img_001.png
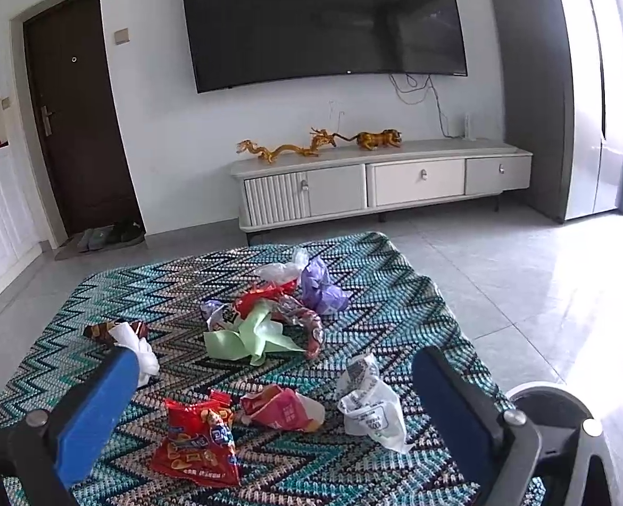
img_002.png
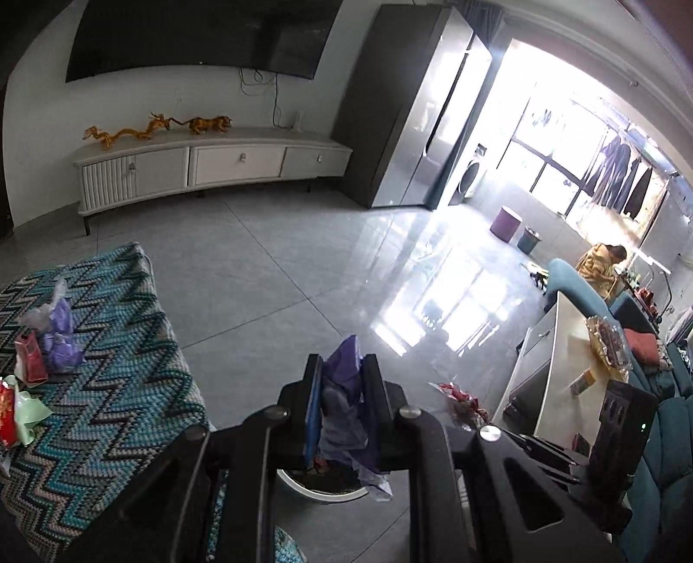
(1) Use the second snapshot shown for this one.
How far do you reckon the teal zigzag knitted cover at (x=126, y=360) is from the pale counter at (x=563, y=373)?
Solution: Taking depth into account, the teal zigzag knitted cover at (x=126, y=360) and the pale counter at (x=563, y=373) are 0.97 meters apart.
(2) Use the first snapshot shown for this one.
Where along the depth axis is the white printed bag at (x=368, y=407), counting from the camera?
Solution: Measured from the camera, the white printed bag at (x=368, y=407) is 0.23 meters away.
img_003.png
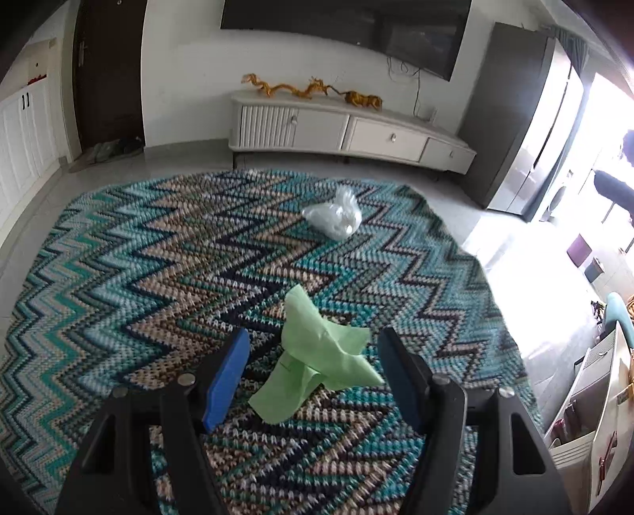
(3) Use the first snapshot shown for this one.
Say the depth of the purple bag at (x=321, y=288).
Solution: In camera coordinates, the purple bag at (x=321, y=288) has a depth of 0.37 meters.
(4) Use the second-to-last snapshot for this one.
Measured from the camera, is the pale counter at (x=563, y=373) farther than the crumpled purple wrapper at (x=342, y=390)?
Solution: Yes.
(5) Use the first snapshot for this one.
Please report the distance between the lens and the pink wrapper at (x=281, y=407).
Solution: The camera depth at the pink wrapper at (x=281, y=407) is 0.25 meters.
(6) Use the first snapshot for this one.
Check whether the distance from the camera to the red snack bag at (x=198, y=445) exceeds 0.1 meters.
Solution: Yes.
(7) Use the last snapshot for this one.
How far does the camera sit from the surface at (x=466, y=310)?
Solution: The camera sees the surface at (x=466, y=310) at a depth of 0.22 meters.
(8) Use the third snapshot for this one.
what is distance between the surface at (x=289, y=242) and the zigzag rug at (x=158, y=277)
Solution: From the surface at (x=289, y=242) to the zigzag rug at (x=158, y=277) it is 0.13 meters.
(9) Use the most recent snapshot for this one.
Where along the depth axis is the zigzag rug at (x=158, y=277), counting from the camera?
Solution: The z-distance from the camera to the zigzag rug at (x=158, y=277) is 0.18 meters.
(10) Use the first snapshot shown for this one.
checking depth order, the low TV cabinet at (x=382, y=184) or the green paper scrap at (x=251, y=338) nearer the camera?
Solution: Of the low TV cabinet at (x=382, y=184) and the green paper scrap at (x=251, y=338), the one in front from the camera's view is the green paper scrap.
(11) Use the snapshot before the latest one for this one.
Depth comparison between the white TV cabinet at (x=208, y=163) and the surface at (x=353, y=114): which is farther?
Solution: For the white TV cabinet at (x=208, y=163) versus the surface at (x=353, y=114), the deeper object is the surface at (x=353, y=114).
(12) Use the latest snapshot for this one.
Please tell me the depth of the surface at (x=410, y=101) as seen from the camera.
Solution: The camera depth at the surface at (x=410, y=101) is 1.37 meters.
